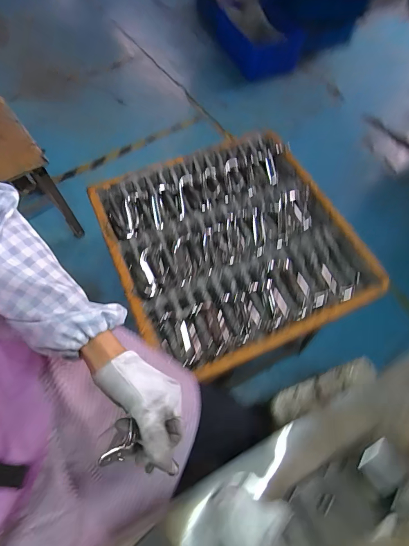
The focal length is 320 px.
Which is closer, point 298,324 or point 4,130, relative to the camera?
point 298,324

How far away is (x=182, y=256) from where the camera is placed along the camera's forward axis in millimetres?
798

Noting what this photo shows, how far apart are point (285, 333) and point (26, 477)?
19.23 inches

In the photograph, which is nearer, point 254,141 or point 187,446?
point 187,446

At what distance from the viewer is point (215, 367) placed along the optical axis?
2.093 feet

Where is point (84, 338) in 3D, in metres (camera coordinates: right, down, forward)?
(-0.124, 0.068, 0.335)

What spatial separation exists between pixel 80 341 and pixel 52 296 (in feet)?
0.19

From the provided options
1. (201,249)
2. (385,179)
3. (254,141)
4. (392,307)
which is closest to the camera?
(201,249)

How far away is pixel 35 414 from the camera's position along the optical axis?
14.29 inches

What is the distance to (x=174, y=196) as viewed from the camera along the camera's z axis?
2.748ft

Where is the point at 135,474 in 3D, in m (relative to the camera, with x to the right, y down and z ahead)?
(-0.101, 0.295, 0.473)

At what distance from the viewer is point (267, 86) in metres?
1.97

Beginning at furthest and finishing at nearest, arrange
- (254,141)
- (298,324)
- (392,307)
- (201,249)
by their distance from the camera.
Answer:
1. (392,307)
2. (254,141)
3. (201,249)
4. (298,324)

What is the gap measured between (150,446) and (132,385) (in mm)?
57

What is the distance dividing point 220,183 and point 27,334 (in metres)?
0.67

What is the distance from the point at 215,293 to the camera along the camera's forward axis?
28.33 inches

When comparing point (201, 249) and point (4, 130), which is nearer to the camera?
point (201, 249)

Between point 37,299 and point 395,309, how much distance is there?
1.37 m

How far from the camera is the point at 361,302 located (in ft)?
2.42

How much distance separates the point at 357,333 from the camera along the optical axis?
1.32m

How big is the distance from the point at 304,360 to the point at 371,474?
1.04 meters

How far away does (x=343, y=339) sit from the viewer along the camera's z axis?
1332 millimetres

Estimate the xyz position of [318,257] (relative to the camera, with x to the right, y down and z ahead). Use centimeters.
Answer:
(27.3, -3.7, 77.6)
